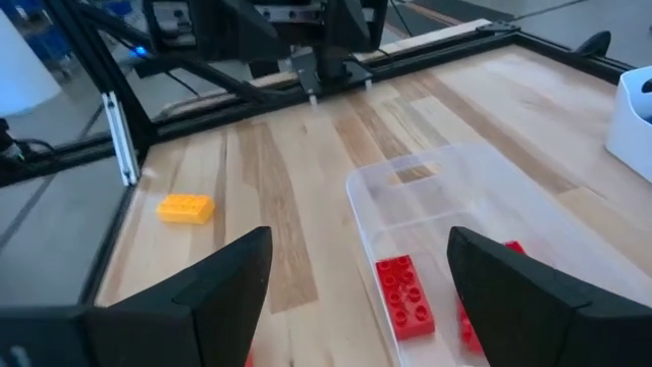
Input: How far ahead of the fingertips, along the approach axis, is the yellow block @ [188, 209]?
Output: 27.1 cm
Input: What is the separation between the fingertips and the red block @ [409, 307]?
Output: 17.6 cm
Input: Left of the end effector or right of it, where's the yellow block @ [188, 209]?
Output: Left
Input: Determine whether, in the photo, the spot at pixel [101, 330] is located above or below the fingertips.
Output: Below
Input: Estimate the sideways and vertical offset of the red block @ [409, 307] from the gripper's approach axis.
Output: Right: 5.1 cm / down: 12.6 cm
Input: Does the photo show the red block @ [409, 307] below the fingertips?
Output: Yes
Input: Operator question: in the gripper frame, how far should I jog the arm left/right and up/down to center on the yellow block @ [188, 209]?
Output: Left: 18.4 cm / down: 11.6 cm
